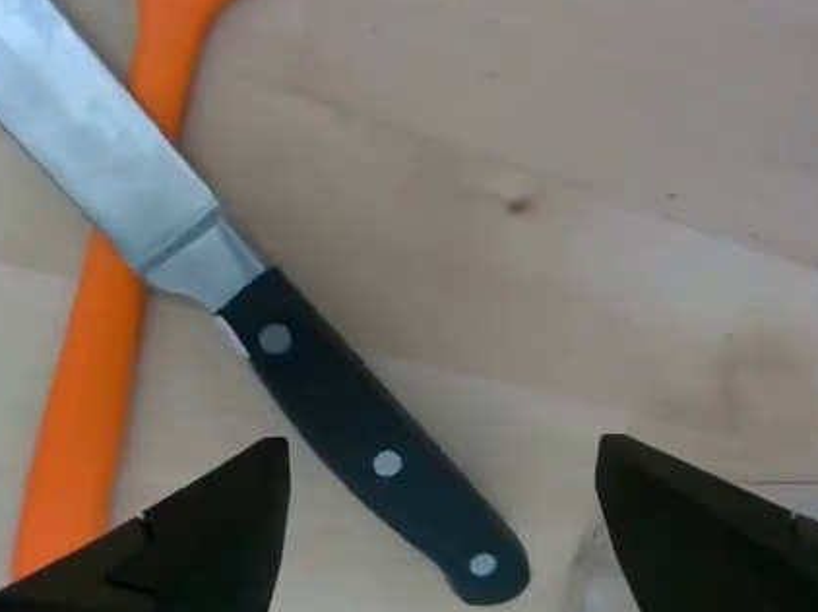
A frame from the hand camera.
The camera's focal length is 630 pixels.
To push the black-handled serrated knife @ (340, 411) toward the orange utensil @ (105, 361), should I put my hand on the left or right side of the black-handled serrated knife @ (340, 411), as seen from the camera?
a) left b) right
b) right
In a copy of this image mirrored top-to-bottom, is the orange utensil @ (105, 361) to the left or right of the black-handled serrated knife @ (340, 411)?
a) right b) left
b) left
